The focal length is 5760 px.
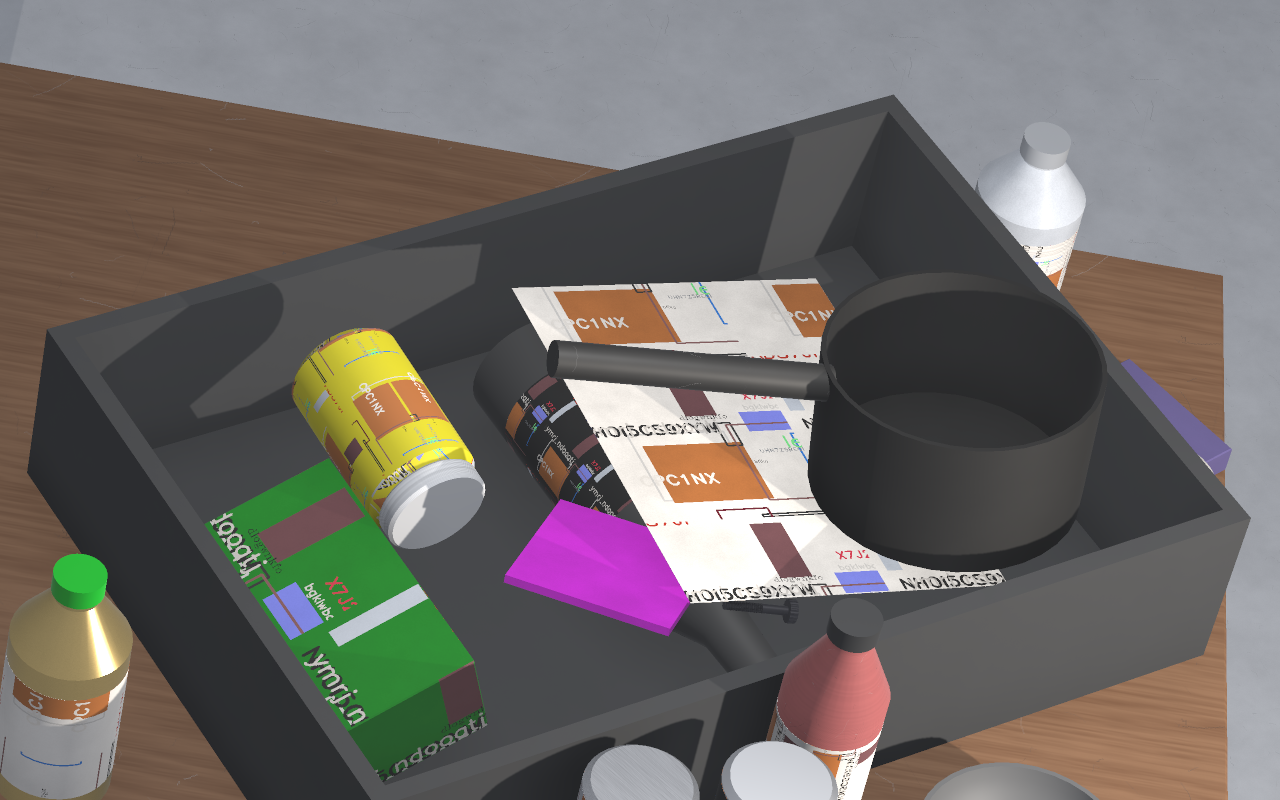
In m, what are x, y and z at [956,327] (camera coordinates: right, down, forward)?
(0.191, -0.044, 3.478)

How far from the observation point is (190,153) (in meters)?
3.673

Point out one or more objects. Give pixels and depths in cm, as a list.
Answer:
- pot (921, 413): 349.1 cm
- tile (601, 568): 334.1 cm

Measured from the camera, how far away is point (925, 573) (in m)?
3.394

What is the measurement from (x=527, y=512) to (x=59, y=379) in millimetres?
308

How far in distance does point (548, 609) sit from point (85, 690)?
356 millimetres

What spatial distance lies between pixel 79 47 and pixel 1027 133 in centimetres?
151.4

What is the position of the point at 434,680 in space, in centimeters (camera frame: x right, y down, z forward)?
(-11.6, 15.9, 326.1)

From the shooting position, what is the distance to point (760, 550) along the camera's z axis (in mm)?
3372

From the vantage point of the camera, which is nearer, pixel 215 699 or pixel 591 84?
pixel 215 699

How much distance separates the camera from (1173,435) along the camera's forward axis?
136.35 inches

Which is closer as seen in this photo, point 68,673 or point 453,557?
point 68,673

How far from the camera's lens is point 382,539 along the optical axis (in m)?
3.323

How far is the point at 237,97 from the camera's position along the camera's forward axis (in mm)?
4908

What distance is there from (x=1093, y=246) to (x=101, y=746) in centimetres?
189.1

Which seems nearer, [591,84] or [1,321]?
[1,321]

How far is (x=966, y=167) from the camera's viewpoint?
500.5 cm

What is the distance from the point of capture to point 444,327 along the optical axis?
3.544m
